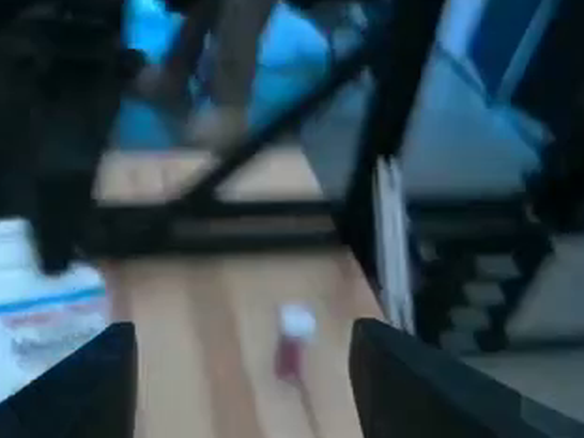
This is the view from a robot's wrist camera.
Camera distance of the bottle at pixel (32, 335)? Looking through the camera, the bottle at pixel (32, 335) is about 19.2 centimeters away.
Camera distance of the surface at (455, 98)? Looking through the camera, the surface at (455, 98) is about 291.9 centimeters away.
Camera distance of the surface at (461, 94)? Looking through the camera, the surface at (461, 94) is about 294.7 centimeters away.
Camera distance of the surface at (233, 416)? Looking through the camera, the surface at (233, 416) is about 46.5 centimeters away.
Camera distance of the surface at (479, 25)? Looking through the camera, the surface at (479, 25) is about 313.3 centimeters away.
